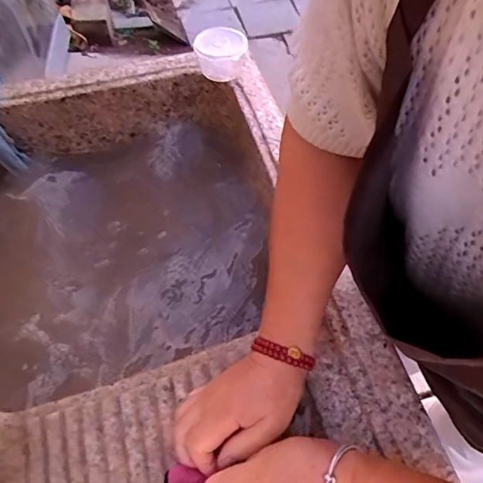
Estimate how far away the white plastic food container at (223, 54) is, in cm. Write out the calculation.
Opposite edges: (192, 47), (248, 47)
True span ≈ 8.5 cm
Span in pixels = 248 - 192 = 56 px
Focal length ≈ 450 px
Distance from the camera = focal length · true span / span in pixels = 450 · 8.5 / 56 = 68.3 cm
